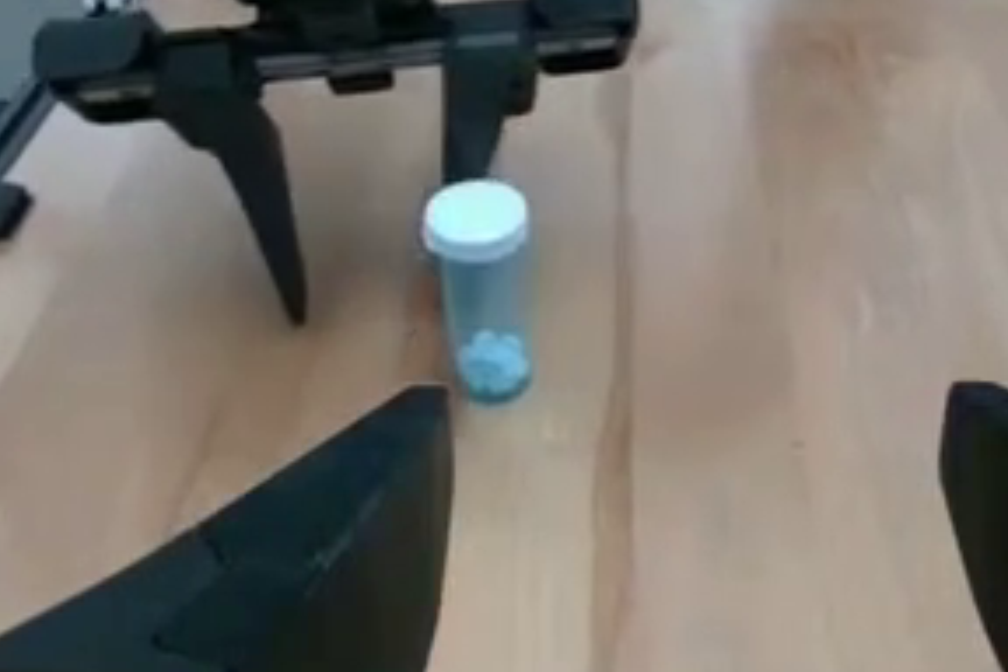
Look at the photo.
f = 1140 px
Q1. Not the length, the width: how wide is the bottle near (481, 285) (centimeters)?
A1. About 2.3 cm, judging by the image.

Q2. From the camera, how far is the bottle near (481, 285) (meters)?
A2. That's 0.296 m.

